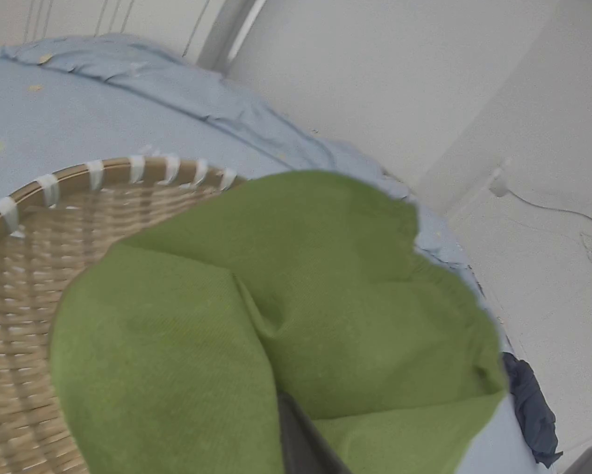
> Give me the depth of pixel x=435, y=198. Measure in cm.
It's about 160.7 cm away.
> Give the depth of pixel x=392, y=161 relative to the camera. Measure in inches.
Estimated at 66.0 in.
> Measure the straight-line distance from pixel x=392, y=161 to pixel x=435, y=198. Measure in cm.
39.8 cm
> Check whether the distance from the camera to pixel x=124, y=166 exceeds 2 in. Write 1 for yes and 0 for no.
1
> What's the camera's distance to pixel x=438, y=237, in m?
Maybe 0.785 m.
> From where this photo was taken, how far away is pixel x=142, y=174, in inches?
It's roughly 5.2 in from the lens.
